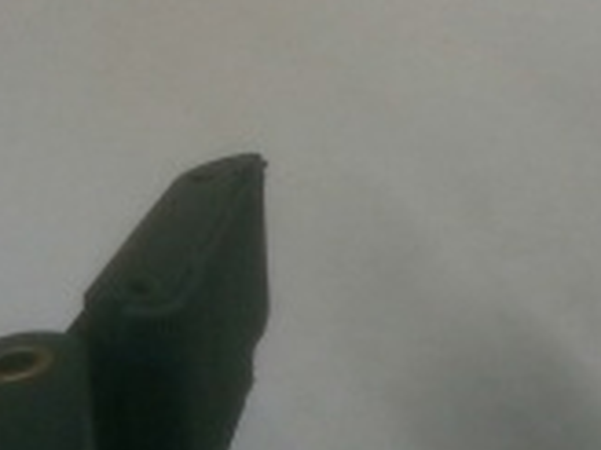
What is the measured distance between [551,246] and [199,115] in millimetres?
81

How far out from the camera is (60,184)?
0.574 ft

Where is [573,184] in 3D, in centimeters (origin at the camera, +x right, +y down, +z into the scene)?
(5.6, -0.8, 15.7)

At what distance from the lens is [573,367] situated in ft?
0.463

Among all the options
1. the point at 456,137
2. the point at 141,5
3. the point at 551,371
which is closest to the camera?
the point at 551,371

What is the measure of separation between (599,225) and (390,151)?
0.045 metres

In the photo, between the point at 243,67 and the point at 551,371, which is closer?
the point at 551,371

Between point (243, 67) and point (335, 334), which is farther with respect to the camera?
point (243, 67)

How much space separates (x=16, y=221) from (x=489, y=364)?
0.329ft

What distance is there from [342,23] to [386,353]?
0.261ft

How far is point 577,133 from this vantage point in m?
0.162

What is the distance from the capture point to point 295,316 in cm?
15.4

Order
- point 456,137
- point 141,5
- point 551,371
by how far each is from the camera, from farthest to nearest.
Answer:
point 141,5 → point 456,137 → point 551,371

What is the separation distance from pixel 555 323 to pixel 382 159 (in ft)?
0.160

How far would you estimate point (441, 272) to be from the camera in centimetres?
15.3

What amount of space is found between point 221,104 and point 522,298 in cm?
7.8

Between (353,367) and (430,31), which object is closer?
(353,367)

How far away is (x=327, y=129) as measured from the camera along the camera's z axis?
17.1 cm

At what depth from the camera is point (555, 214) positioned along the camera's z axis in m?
0.155

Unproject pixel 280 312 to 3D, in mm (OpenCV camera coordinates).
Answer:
(-3, 17, 155)

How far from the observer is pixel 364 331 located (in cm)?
15.0

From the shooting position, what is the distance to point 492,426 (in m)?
0.139

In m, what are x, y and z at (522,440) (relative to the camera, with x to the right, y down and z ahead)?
(0.039, 0.037, 0.137)
